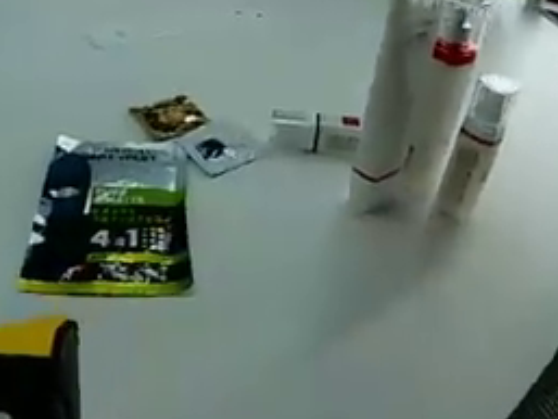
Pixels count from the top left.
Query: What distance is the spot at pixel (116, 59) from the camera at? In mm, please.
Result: 512 millimetres
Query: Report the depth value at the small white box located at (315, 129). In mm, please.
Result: 397 millimetres
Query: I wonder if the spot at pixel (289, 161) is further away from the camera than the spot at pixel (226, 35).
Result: no
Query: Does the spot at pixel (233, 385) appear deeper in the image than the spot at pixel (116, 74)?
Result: no
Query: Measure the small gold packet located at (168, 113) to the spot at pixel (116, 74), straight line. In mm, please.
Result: 108 millimetres
